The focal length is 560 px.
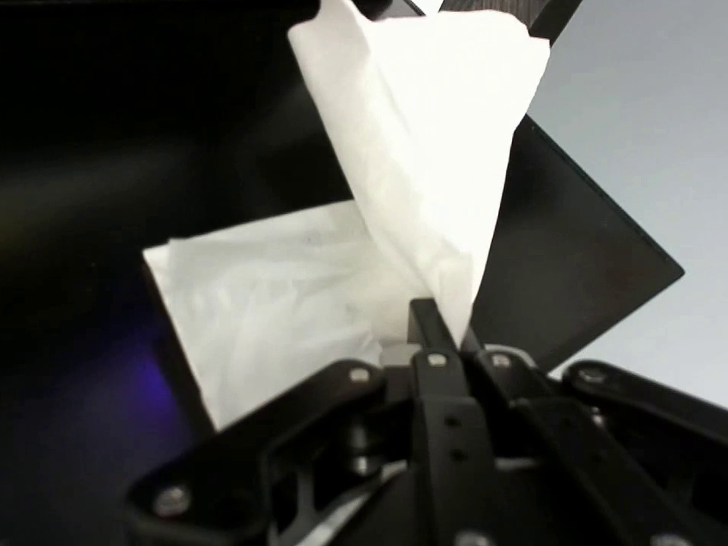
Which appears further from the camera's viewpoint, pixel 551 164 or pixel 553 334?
pixel 551 164

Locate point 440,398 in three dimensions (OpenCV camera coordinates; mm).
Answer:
(14, 24, 107)

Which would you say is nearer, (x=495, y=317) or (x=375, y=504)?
(x=375, y=504)

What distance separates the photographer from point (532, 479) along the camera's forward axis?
94mm

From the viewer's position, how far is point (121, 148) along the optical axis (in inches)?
7.49

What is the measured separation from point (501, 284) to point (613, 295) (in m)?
0.055

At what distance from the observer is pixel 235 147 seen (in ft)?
0.688

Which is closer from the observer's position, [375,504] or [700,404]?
[375,504]

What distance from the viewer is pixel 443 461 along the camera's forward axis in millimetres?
88

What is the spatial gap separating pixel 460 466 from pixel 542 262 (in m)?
0.160

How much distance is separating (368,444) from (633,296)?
167 mm

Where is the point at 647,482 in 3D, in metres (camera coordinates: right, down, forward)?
(0.041, 0.031, 0.083)

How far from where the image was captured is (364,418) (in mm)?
118

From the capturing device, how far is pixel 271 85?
0.785 feet

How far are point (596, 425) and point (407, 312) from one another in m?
0.081

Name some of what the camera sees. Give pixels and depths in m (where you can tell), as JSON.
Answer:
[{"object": "screen", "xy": [594, 242], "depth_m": 0.255}, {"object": "white crumpled napkin", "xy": [442, 105]}]

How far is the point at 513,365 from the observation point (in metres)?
0.128

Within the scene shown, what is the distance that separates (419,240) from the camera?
0.558 feet
